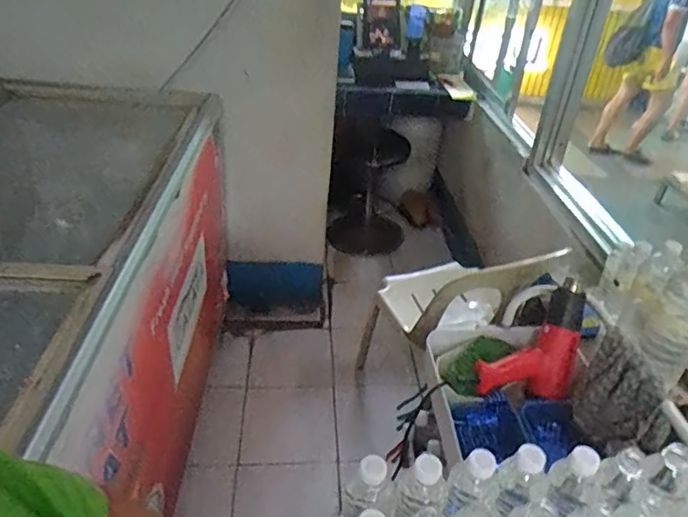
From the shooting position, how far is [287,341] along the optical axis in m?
2.064

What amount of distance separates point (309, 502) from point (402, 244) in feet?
4.385

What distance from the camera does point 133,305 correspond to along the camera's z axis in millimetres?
953

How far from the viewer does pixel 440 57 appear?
251.3cm

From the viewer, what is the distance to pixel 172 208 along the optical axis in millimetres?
1197

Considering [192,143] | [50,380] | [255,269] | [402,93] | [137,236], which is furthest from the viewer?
[402,93]

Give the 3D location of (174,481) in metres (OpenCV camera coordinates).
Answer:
(-0.433, 0.570, 1.387)

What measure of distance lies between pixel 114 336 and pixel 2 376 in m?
0.475

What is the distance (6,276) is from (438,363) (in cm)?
76.7

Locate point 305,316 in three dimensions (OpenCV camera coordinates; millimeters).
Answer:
(-150, 225, 2094)

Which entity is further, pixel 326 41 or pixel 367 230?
pixel 367 230

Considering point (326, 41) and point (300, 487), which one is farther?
point (326, 41)

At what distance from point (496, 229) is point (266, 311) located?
925 mm

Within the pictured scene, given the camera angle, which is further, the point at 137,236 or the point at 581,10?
the point at 581,10

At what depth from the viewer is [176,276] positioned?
125.7 cm

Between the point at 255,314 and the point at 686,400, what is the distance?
1422 mm

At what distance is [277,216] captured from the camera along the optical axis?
209.9 centimetres

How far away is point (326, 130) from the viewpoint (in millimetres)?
2044

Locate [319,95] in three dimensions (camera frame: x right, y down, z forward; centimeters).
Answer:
(-8.5, -58.0, 192.5)

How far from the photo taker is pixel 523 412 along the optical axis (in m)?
0.947

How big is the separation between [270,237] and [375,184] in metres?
0.598

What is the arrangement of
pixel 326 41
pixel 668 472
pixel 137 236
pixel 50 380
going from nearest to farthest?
1. pixel 668 472
2. pixel 50 380
3. pixel 137 236
4. pixel 326 41

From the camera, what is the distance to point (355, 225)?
8.001 feet
